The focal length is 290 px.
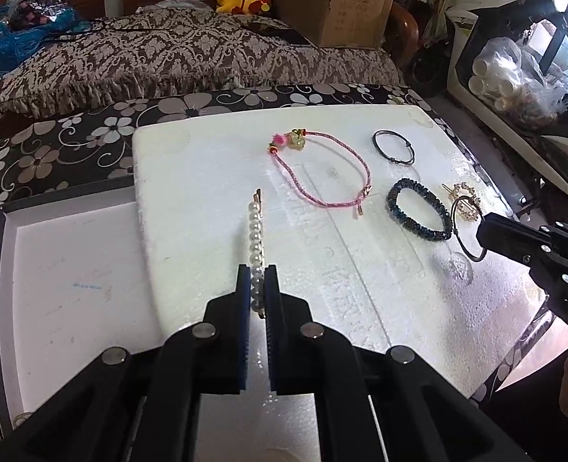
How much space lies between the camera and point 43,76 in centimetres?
49.0

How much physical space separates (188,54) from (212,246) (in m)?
0.70

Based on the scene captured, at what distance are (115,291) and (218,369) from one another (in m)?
0.20

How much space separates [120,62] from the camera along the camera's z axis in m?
0.57

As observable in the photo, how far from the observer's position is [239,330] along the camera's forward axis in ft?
0.27

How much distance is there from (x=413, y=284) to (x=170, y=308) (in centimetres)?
15.8

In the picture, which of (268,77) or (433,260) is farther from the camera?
(268,77)

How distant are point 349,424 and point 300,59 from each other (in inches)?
34.62

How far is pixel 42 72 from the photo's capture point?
19.57 inches

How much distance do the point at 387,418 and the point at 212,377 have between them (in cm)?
4.8

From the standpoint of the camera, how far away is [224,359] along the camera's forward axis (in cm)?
7.4

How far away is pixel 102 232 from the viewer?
0.810ft

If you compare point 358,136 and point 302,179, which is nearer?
point 302,179

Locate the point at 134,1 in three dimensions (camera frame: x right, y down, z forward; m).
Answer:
(-0.567, -0.897, 0.747)

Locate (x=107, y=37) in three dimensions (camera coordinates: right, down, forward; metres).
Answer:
(-0.564, -0.625, 0.652)

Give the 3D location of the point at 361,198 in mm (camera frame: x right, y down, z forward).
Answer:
(60, -24, 215)

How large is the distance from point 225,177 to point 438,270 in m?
0.17

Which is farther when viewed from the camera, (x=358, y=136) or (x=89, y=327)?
(x=358, y=136)

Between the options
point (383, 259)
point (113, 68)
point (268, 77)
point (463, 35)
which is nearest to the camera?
point (383, 259)

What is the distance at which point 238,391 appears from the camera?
0.232ft

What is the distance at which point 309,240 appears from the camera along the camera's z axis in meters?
0.19

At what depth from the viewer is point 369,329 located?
0.540 feet

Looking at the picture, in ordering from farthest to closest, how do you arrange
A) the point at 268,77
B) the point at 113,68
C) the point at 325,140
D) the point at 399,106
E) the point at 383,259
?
the point at 268,77 > the point at 113,68 > the point at 399,106 > the point at 325,140 > the point at 383,259
